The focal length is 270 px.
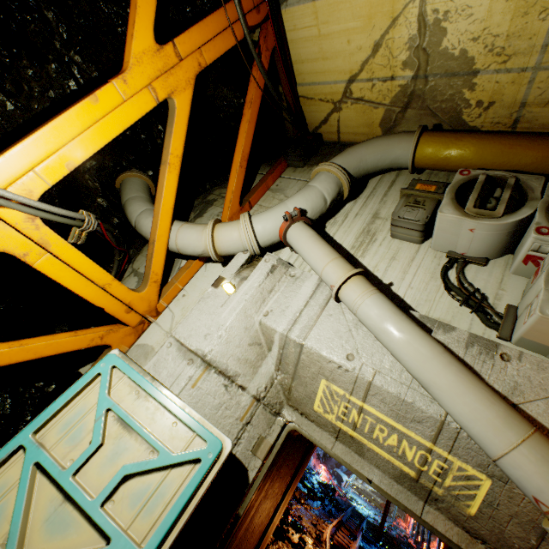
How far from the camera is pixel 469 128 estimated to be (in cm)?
402

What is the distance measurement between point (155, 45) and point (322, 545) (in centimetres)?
1167

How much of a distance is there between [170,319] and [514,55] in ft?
18.1

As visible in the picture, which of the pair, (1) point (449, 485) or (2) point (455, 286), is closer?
(1) point (449, 485)

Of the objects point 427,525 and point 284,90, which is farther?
point 284,90

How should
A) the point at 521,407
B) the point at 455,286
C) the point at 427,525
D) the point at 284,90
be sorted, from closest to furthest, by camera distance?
the point at 521,407
the point at 427,525
the point at 455,286
the point at 284,90

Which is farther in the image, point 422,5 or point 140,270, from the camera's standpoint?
point 140,270

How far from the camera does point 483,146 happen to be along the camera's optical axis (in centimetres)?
339

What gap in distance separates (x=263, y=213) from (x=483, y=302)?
109 inches

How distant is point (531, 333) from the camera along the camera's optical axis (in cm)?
238

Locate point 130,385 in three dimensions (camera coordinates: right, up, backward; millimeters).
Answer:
(-1435, -1110, -2742)

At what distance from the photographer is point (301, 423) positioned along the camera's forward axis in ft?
9.91

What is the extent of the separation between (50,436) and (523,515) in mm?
3807

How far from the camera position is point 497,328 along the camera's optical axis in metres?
2.72

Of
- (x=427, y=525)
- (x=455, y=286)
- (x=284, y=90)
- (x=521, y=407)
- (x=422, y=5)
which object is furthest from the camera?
(x=284, y=90)

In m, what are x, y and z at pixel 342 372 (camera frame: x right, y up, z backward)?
(0.68, -0.98, -2.73)

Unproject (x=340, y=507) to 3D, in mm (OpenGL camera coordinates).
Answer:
(3578, -12534, -14773)

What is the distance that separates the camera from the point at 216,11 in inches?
136

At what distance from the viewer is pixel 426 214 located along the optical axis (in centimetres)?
337

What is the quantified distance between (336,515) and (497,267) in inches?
559

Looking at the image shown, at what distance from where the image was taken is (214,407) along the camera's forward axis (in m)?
3.00

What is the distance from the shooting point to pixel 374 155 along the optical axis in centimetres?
403

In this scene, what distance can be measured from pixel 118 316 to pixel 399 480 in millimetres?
3706
